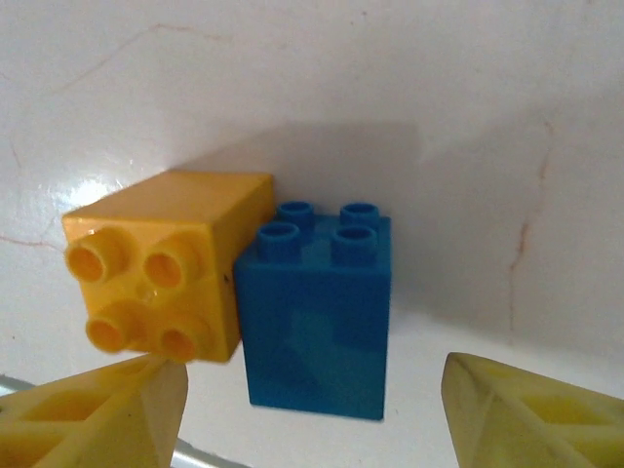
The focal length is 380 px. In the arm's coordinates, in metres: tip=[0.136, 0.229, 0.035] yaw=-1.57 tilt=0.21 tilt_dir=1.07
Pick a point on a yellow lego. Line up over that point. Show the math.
Yellow lego: at (161, 279)
Going straight down, the gripper lands at: (315, 371)
Gap right in the picture: about -0.027 m
Gap up in the picture: about 0.031 m
Picture right, in the arm's axes = (cos(yaw), sin(yaw)) = (cos(-1.57), sin(-1.57)) = (0.001, -1.000)
Picture up, in the arm's axes = (-sin(yaw), cos(yaw)) = (1.000, 0.001)
Move = gap right * picture right + gap up * picture up = -0.027 * (0.001, -1.000) + 0.031 * (1.000, 0.001) = (0.031, 0.027) m
Goal = tip + move = (0.136, 0.229) + (0.031, 0.027) = (0.167, 0.256) m
Distance to move = sqrt(0.031^2 + 0.027^2) = 0.041 m
Lined up before moving (within 0.02 m)? 0.041 >= 0.02, so no
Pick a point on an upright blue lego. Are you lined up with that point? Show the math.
Upright blue lego: at (317, 312)
Going straight down, the gripper lands at: (315, 371)
Gap right in the picture: about 0.002 m
Gap up in the picture: about 0.023 m
Picture right, in the arm's axes = (cos(yaw), sin(yaw)) = (cos(-1.57), sin(-1.57)) = (0.001, -1.000)
Picture up, in the arm's axes = (-sin(yaw), cos(yaw)) = (1.000, 0.001)
Move = gap right * picture right + gap up * picture up = 0.002 * (0.001, -1.000) + 0.023 * (1.000, 0.001) = (0.023, -0.002) m
Goal = tip + move = (0.136, 0.229) + (0.023, -0.002) = (0.159, 0.227) m
Distance to move = sqrt(0.023^2 + (-0.002)^2) = 0.023 m
Lined up (within 0.02 m)? 0.023 >= 0.02, so no
